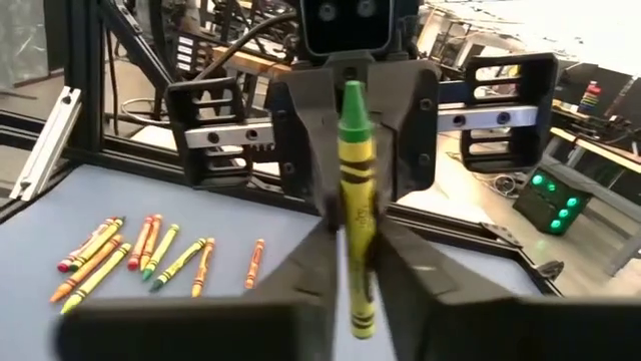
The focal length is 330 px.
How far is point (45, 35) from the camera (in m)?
2.48
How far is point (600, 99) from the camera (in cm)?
340.4
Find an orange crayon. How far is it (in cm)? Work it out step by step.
Position in the image: (81, 274)
Opposite edges: (51, 301), (121, 235)
Apparent size = √((121 - 51)² + (301 - 235)²) = 96 px
Physical size ≈ 8.7 cm
Depth = focal length × physical size / apparent size = 330 × 8.7 / 96 = 29.9 cm
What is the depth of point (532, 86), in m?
0.15
